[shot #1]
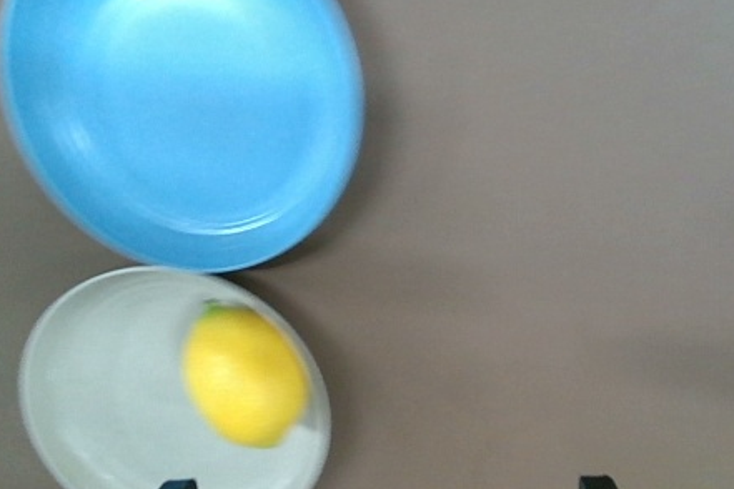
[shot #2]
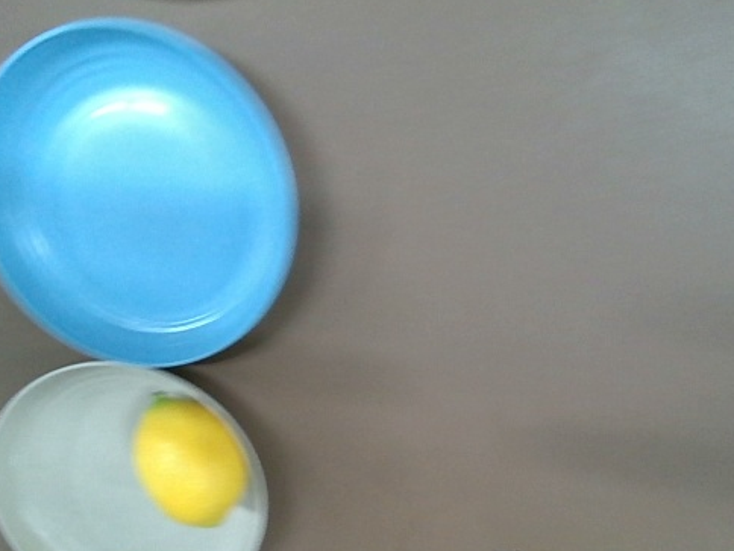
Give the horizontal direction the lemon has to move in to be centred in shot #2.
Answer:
right
